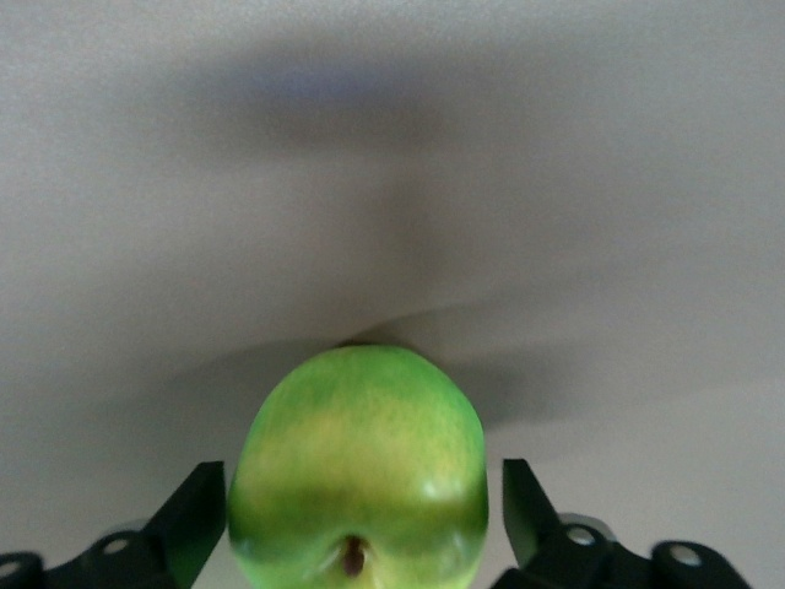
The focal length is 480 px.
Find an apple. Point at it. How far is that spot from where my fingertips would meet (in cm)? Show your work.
Where the fingertips would meet: pixel (364, 469), depth ≈ 16.4 cm
Apple: pixel (358, 490), depth ≈ 11.7 cm
Ahead = object depth - fingertip depth = 11.7 - 16.4 = -4.7 cm
Right of the fingertips ≈ 0.2 cm
Down from the fingertips ≈ -1.2 cm
Total distance = sqrt(ahead^2 + right^2 + down^2) = sqrt((-4.7)^2 + 0.2^2 + (-1.2)^2) = 4.9 cm
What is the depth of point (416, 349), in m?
0.171
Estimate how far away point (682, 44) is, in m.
0.124
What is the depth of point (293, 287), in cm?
16.0
